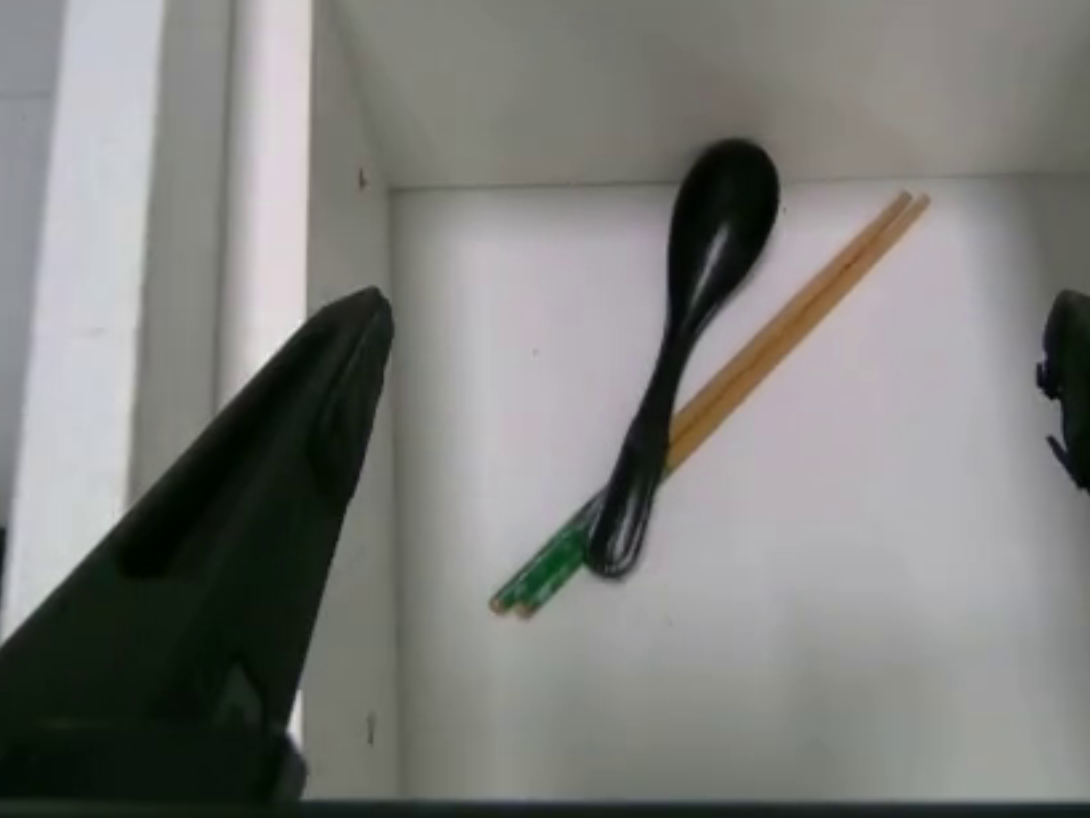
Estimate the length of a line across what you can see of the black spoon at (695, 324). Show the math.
True size ≈ 16.3 cm
Edge pixels: (633, 565), (743, 142)
Size in the image = √((743 - 633)² + (565 - 142)²) = 437 px
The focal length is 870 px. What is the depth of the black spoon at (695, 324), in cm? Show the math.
Distance = focal length × true size / size in the image = 870 × 16.3 / 437 = 32.5 cm
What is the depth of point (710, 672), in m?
0.31
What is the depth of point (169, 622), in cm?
7.1
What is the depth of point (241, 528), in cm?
8.1
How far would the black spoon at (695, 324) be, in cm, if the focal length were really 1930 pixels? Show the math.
Distance = focal length × true size / size in the image = 1930 × 16.3 / 437 = 72.0 cm
